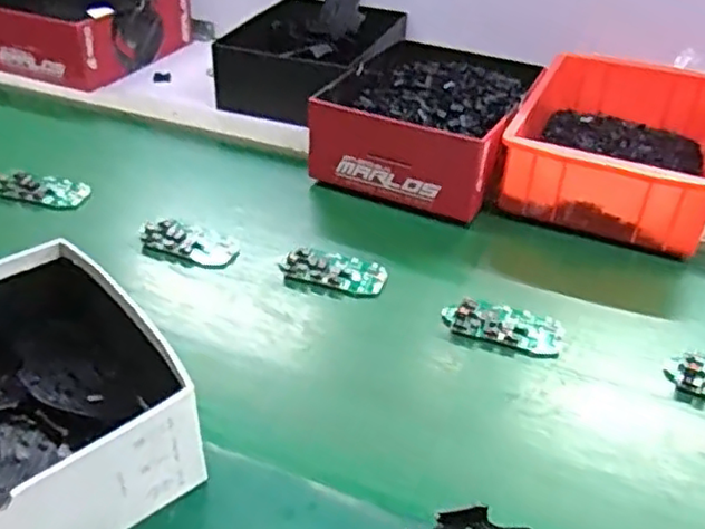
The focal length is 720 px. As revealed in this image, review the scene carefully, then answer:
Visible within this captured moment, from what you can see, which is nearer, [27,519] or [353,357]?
[27,519]

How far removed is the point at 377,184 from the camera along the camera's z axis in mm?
746

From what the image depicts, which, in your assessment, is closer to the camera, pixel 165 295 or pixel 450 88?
pixel 165 295

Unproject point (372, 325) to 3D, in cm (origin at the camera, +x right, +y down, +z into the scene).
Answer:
(1.6, 5.1, 60.8)

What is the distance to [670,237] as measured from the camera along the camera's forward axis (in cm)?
67.5

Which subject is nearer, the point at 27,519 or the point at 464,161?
the point at 27,519

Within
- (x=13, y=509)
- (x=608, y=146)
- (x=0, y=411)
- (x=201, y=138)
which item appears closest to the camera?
(x=13, y=509)

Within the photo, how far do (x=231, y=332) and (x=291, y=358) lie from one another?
0.055 metres

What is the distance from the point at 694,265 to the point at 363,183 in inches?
13.05

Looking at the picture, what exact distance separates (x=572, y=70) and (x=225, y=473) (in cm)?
66.6

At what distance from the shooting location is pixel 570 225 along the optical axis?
2.335 ft

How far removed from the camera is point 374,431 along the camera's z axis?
1.728 ft

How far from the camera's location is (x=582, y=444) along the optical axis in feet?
1.686

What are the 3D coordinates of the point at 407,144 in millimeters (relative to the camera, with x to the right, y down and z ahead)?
(54, -118, 709)

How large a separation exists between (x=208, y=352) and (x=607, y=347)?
32.1cm

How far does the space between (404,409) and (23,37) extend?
30.98 inches

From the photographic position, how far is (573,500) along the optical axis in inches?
18.65

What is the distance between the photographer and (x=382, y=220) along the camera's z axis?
0.739 metres

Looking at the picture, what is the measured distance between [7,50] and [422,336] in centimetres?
73.2

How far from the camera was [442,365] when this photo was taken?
1.884 ft

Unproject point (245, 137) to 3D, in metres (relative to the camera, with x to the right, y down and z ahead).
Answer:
(-0.132, -0.157, 0.894)

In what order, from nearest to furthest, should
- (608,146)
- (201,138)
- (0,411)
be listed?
(0,411) < (608,146) < (201,138)

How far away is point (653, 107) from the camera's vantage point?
88.2 centimetres
